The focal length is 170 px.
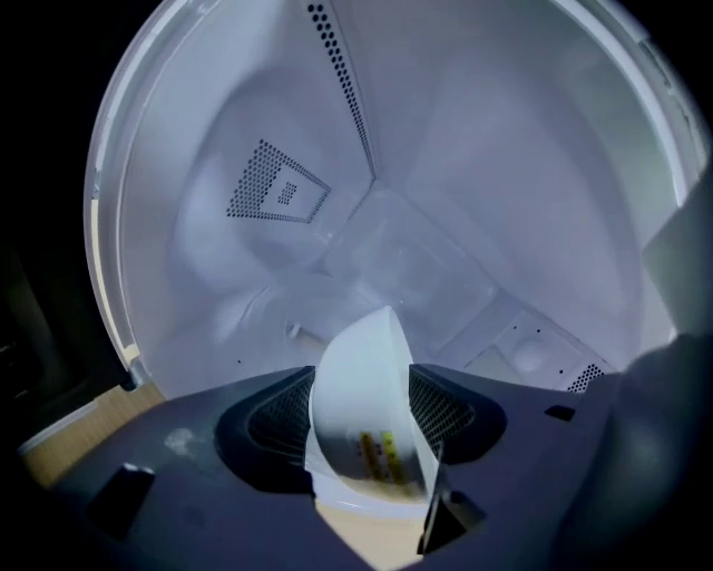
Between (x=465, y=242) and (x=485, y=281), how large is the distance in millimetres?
84

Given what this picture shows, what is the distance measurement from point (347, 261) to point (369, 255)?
38 mm

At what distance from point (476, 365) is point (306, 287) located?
27.9cm

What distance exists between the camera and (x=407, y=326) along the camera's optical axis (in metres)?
0.295

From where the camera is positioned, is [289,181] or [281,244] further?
[281,244]

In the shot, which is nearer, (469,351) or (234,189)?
(234,189)

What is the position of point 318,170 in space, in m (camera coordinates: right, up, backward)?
(-0.039, 0.108, -0.139)

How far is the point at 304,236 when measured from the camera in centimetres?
20.8

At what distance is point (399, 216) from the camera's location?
0.246 meters

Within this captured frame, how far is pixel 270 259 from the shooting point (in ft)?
0.550

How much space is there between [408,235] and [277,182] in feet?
0.648

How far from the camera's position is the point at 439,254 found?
0.819 ft

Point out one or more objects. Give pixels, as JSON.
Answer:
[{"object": "bowl", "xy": [362, 367]}]

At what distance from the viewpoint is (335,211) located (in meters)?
0.224

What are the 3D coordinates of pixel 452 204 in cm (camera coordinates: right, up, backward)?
(10.9, 9.3, -17.0)

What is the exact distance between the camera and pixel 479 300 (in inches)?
10.00

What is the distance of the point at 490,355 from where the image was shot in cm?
20.3

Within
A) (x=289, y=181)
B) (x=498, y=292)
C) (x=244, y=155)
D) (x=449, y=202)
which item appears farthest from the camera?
(x=498, y=292)
